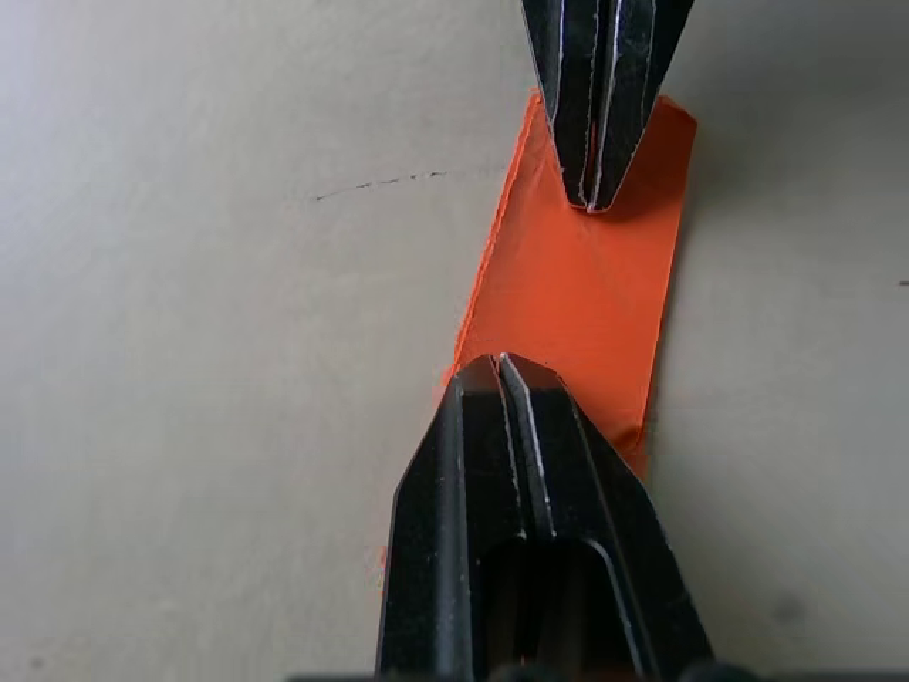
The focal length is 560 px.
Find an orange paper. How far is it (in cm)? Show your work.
Pixel: (573, 283)
Edges: (482, 261), (666, 288)
Size in the image = sqrt((666 - 482)^2 + (288 - 261)^2) = 186 px
True size ≈ 3.7 cm
Depth = focal length * true size / size in the image = 560 * 3.7 / 186 = 11.1 cm
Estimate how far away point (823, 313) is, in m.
0.105
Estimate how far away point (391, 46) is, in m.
0.148
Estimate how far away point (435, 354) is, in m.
0.107
